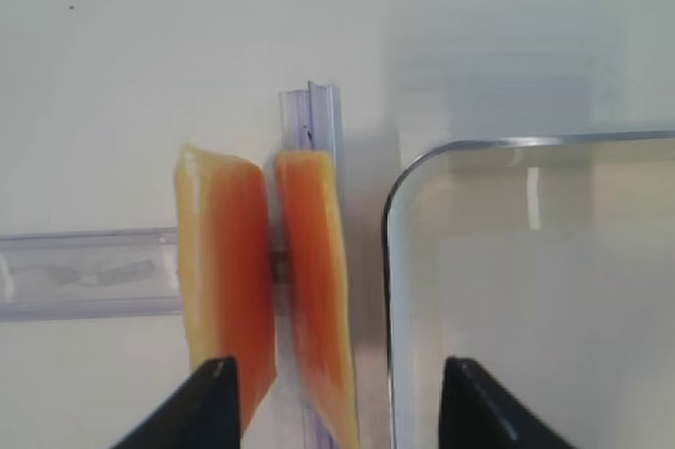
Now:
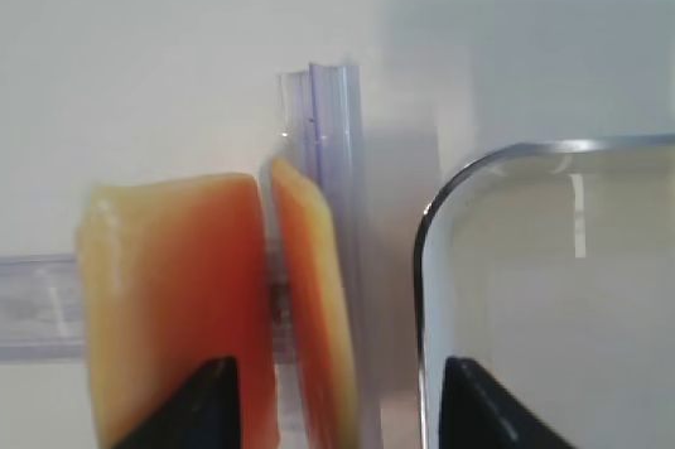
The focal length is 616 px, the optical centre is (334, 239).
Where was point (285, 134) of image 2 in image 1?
[284, 138]
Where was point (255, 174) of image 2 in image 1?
[262, 168]
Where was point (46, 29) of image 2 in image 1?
[102, 55]
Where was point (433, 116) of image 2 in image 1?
[396, 125]
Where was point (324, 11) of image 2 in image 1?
[316, 47]
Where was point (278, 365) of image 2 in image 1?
[276, 317]
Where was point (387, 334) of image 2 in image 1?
[361, 293]
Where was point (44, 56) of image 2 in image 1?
[99, 75]
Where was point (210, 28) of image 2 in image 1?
[229, 57]
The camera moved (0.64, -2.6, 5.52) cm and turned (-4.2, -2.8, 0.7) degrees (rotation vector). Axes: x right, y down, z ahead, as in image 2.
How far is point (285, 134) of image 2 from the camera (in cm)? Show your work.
In image 1: (284, 138)
Lens distortion: small
Without the rotation = (284, 138) rotated by (4.2, 2.8, -0.7) degrees = (312, 92)
Disparity in y = 92 - 134 = -42 px
Pixels from centre = 92 - 239 = -147 px
Depth = (focal length · move down - pixels from centre · move ahead) / disparity = (616 · (-2.6) - (-147) · 5.52) / (-42) = (-1601.6 - (-811.44)) / (-42) = -790.16 / (-42) = 18.8 cm
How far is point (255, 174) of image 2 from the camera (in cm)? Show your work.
In image 1: (262, 168)
Lens distortion: small
Without the rotation = (262, 168) rotated by (4.2, 2.8, -0.7) degrees = (291, 123)
Disparity in y = 123 - 174 = -51 px
Pixels from centre = 123 - 239 = -116 px
Depth = (focal length · move down - pixels from centre · move ahead) / disparity = (616 · (-2.6) - (-116) · 5.52) / (-51) = (-1601.6 - (-640.32)) / (-51) = -961.28 / (-51) = 18.8 cm
